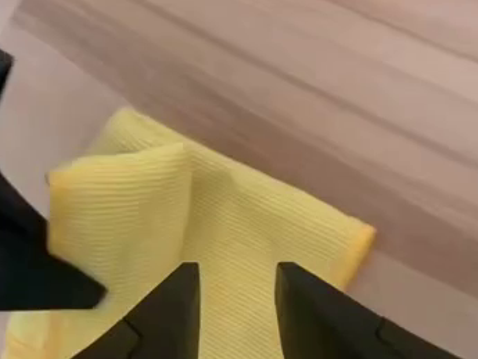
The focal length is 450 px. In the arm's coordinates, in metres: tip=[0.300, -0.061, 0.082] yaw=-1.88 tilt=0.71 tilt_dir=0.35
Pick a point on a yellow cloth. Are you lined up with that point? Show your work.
Yellow cloth: at (160, 205)
Where the gripper would land if lowered vertically: (328, 280)
Gap right in the picture ≈ -0.064 m
Gap up in the picture ≈ 0.032 m
Picture right, in the arm's axes = (cos(yaw), sin(yaw)) = (cos(-1.88), sin(-1.88)) = (-0.304, -0.953)
Picture up, in the arm's axes = (-sin(yaw), cos(yaw)) = (0.953, -0.304)
Move = gap right × picture right + gap up × picture up = -0.064 × (-0.304, -0.953) + 0.032 × (0.953, -0.304) = (0.050, 0.051) m
New position = tip + move = (0.300, -0.061) + (0.050, 0.051) = (0.350, -0.010) m
Length of the move = √(0.050² + 0.051²) = 0.071 m
Lined up (within 0.02 m)? 0.071 ≥ 0.02, so no
